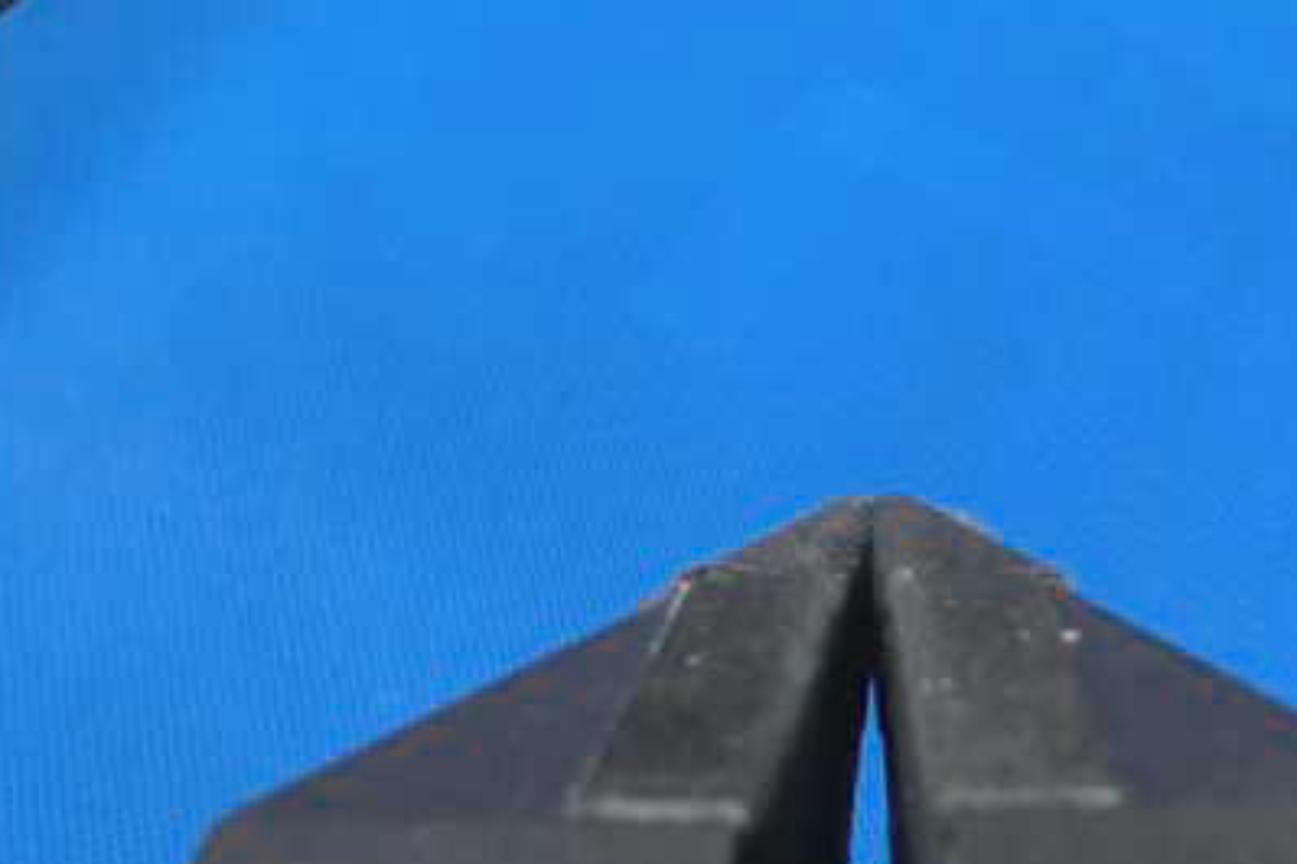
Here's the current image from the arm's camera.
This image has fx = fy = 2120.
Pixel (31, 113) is zero centimetres above the work surface.
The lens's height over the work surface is twenty-two centimetres.
